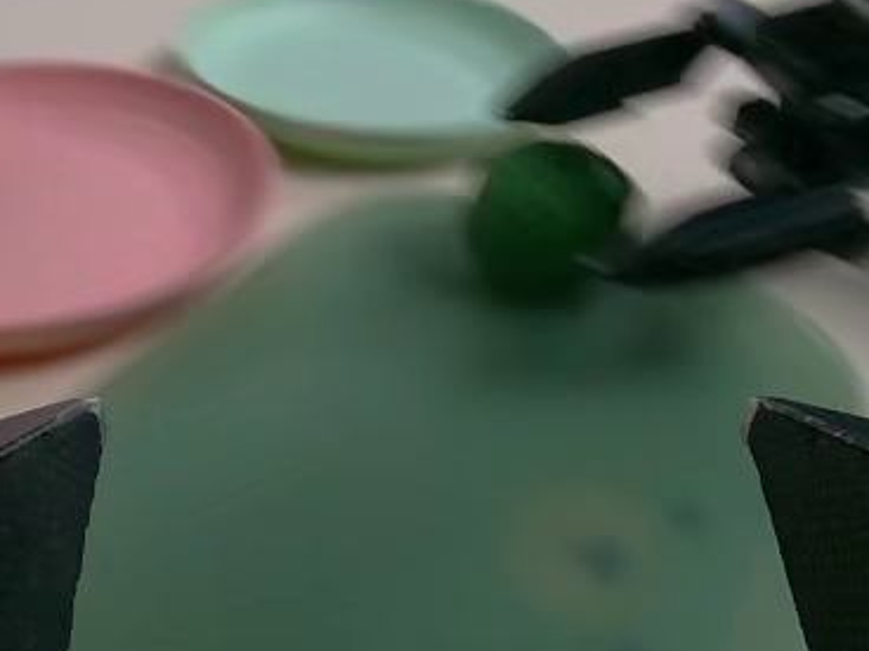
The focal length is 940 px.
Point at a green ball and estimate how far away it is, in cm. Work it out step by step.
Location: (553, 204)
Opposite edges: (509, 296), (580, 146)
Apparent size = √((580 − 509)² + (296 − 146)²) = 166 px
True size ≈ 5.5 cm
Distance from the camera = focal length × true size ÷ apparent size = 940 × 5.5 ÷ 166 = 31.1 cm
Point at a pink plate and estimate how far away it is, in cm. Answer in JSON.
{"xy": [100, 192], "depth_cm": 37.8}
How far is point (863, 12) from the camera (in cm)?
28.1
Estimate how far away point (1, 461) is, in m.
0.07
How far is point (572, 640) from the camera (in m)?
0.23
